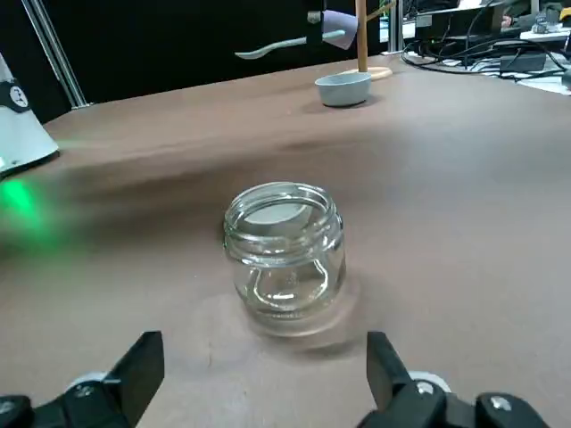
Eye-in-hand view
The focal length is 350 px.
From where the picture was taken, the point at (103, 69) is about 1185 mm away.
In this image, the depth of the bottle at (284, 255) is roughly 234 mm.
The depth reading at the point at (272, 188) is 296 mm.
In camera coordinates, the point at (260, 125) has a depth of 670 mm.
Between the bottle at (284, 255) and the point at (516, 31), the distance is 1100 mm.
